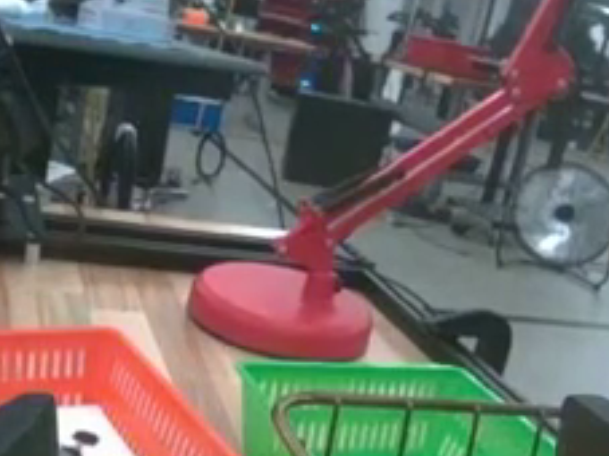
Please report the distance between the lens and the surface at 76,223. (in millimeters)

Around 807 millimeters.

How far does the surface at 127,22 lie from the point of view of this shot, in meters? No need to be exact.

That's 1.34 meters.

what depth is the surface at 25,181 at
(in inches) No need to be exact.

Roughly 29 inches from the viewpoint.

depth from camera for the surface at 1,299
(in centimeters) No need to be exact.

About 63 centimeters from the camera.

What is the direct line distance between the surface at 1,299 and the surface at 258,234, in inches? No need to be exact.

Straight line: 12 inches.

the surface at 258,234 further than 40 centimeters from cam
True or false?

True

